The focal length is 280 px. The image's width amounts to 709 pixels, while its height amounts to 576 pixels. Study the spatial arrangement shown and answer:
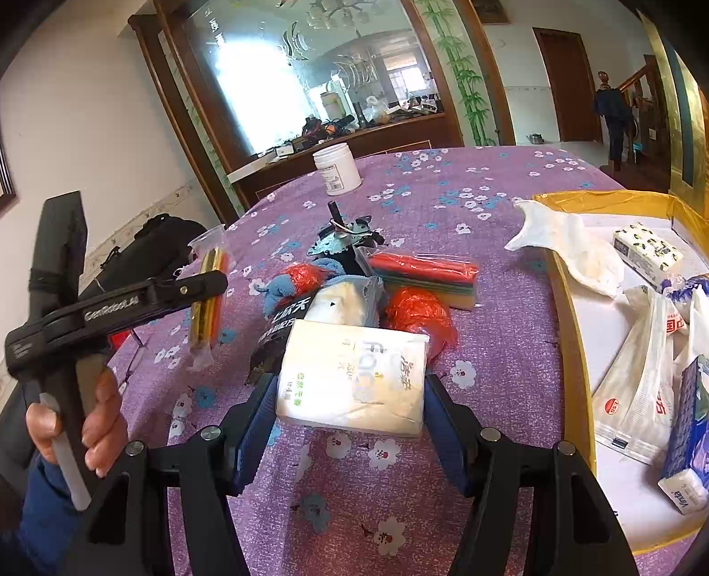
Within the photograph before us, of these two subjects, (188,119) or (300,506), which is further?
(188,119)

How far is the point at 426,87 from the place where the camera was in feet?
3.360

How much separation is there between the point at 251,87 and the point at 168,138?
0.698 meters

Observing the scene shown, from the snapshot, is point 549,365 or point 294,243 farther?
point 294,243

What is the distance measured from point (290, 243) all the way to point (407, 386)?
1.236 feet

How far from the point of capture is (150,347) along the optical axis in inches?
13.37

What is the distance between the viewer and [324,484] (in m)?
0.130

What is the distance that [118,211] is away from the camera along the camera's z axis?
1.125m

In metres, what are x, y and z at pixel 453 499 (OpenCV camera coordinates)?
(0.051, 0.104, 0.102)

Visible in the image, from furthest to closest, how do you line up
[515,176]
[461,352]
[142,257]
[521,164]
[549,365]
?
[142,257] > [521,164] > [515,176] > [461,352] > [549,365]

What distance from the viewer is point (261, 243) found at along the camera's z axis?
1.704ft

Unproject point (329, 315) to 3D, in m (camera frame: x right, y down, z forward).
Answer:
(-0.015, 0.017, 0.170)

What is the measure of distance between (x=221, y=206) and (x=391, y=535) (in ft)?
6.296

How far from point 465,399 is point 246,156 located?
1.824 metres

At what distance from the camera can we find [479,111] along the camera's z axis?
3.446 feet

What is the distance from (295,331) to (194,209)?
197.2cm

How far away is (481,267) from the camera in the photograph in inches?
9.61

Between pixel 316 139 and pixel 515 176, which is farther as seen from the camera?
pixel 316 139

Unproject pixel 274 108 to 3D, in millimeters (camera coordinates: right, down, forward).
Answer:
(-464, -1078, 1346)

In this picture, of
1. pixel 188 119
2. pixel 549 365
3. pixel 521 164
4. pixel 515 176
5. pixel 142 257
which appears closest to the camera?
pixel 549 365

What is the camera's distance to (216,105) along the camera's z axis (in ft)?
4.195

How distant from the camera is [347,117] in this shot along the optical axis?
1208mm

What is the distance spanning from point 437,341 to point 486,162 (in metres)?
0.514
